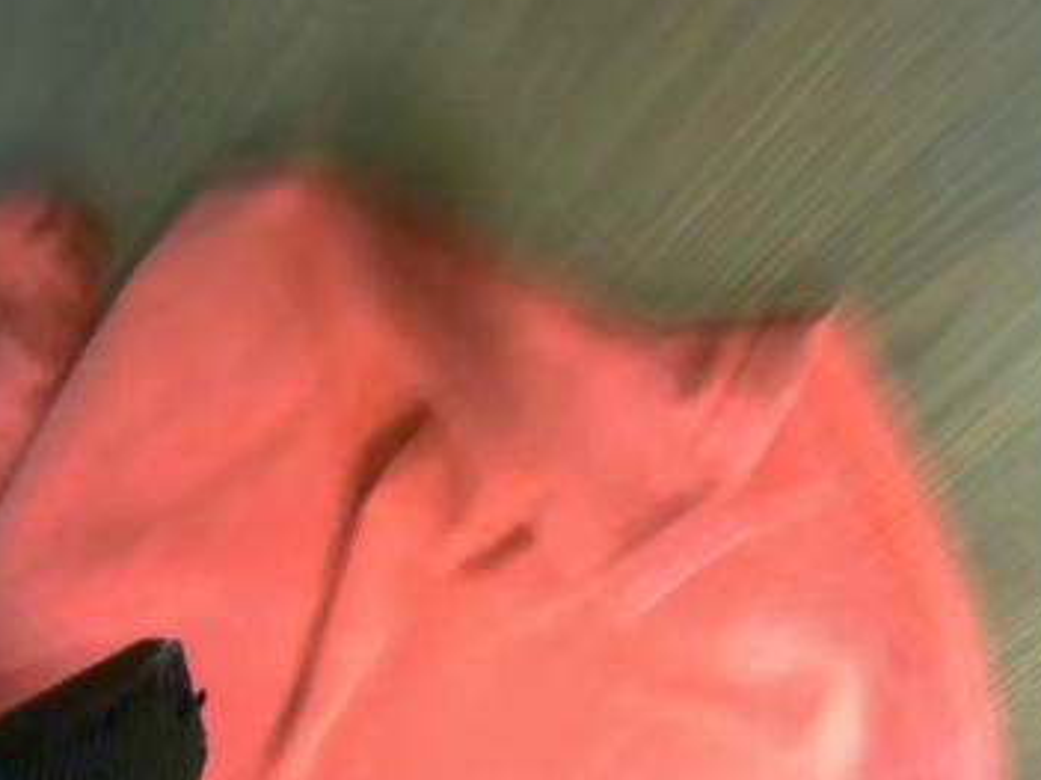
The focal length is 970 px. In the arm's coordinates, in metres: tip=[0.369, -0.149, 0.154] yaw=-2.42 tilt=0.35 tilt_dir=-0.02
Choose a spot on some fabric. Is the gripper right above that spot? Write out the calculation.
Fabric: at (526, 541)
Where the gripper would land: (812, 359)
Error right in the picture: about -0.081 m
Error up in the picture: about -0.060 m
Picture right, in the arm's axes = (cos(yaw), sin(yaw)) = (cos(-2.42), sin(-2.42)) = (-0.751, -0.661)
Picture up, in the arm's axes = (-sin(yaw), cos(yaw)) = (0.661, -0.751)
Move = error right * picture right + error up * picture up = -0.081 * (-0.751, -0.661) + (-0.060) * (0.661, -0.751) = (0.021, 0.099) m
Goal = tip + move = (0.369, -0.149) + (0.021, 0.099) = (0.390, -0.050) m
Length of the move = sqrt(0.021^2 + 0.099^2) = 0.101 m
Lined up (within 0.02 m)? 0.101 >= 0.02, so no
